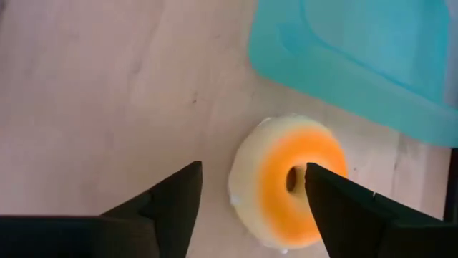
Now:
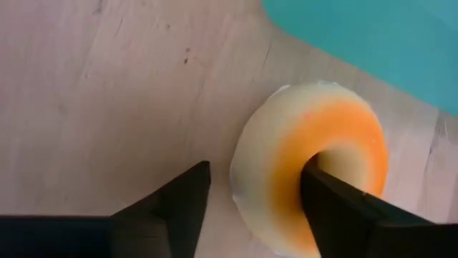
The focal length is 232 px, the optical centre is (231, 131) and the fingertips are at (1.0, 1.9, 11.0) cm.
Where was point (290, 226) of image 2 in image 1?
[276, 220]
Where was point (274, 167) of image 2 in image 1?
[258, 176]
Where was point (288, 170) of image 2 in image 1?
[270, 180]
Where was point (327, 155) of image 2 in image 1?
[298, 168]
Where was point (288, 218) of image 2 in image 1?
[274, 214]
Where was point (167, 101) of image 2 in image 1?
[181, 129]
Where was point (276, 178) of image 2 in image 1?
[262, 186]
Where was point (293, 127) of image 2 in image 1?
[271, 147]
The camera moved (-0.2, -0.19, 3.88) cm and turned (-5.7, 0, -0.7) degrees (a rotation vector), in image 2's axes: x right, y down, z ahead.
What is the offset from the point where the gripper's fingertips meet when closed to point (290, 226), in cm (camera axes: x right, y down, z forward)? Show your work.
Match in image 1: (276, 220)
Lens distortion: small
Corrected for the turn = (276, 220) rotated by (5.7, 0, 0.7) degrees = (274, 195)
Disparity in y = 195 - 226 = -31 px
Pixels from centre = 195 - 131 = 64 px
Depth = (focal length * move down - pixels from centre * move ahead) / disparity = (232 * (-0.19) - 64 * 3.88) / (-31) = (-44.08 - 248.32) / (-31) = -292.4 / (-31) = 9.4 cm
Right of the camera = (x - centre x) * depth / focal length = (290 - 231) * 9.4 / 232 = 2.4 cm
Down from the camera = (y - centre y) * depth / focal length = (226 - 131) * 9.4 / 232 = 3.8 cm
Offset = (right, down, depth) - fingertips = (2.4, 3.8, 9.4) - (1.0, 1.9, 11.0) = (1.4, 1.9, -1.6) cm
Between the fingers? maybe
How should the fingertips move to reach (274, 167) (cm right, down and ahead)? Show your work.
Match in image 1: (258, 176)
Lens distortion: small
Corrected for the turn = (258, 176) rotated by (5.7, 0, 0.7) degrees = (257, 153)
Disparity in x = 257 - 274 = -17 px
Pixels from centre = 257 - 231 = 26 px
Depth = (focal length * move right - pixels from centre * move ahead) / disparity = (232 * (-0.2) - 26 * 3.88) / (-17) = (-46.4 - 100.88) / (-17) = -147.28 / (-17) = 8.7 cm
Right of the camera = (x - centre x) * depth / focal length = (274 - 231) * 8.7 / 232 = 1.6 cm
Down from the camera = (y - centre y) * depth / focal length = (167 - 131) * 8.7 / 232 = 1.3 cm
Offset = (right, down, depth) - fingertips = (1.6, 1.3, 8.7) - (1.0, 1.9, 11.0) = (0.6, -0.6, -2.3) cm
Between the fingers? maybe
